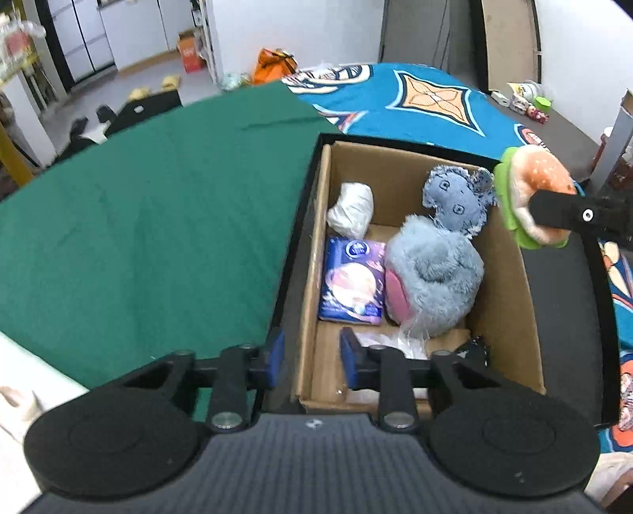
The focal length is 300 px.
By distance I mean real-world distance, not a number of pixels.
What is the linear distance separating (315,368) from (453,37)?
825 millimetres

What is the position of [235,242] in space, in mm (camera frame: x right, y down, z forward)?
(-83, -23, 314)

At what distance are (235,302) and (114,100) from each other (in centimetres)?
217.6

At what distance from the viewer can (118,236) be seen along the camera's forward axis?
0.33 meters

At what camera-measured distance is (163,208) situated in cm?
34.8

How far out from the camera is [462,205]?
213mm

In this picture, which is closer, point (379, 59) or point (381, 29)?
point (381, 29)

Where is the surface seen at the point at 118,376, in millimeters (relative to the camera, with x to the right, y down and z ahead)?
(-192, 112, 231)

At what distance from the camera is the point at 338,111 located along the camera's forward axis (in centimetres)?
45.1

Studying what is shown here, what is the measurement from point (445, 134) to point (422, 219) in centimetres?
28.6

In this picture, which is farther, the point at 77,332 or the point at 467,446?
the point at 77,332

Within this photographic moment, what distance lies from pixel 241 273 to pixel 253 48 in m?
1.38

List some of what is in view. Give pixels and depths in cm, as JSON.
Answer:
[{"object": "wad", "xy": [351, 203], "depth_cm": 24.2}, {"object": "fluffy toy", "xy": [435, 272], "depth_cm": 20.5}, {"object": "tissue pack", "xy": [351, 280], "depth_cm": 24.1}, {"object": "box", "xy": [510, 285], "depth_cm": 18.7}, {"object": "mouse", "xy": [454, 197], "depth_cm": 21.5}]

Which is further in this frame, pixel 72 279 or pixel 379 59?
pixel 379 59

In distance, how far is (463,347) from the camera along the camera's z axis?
0.21m

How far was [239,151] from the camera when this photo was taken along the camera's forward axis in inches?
15.77

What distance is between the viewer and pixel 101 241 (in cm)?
32.4

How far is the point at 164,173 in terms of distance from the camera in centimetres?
38.5
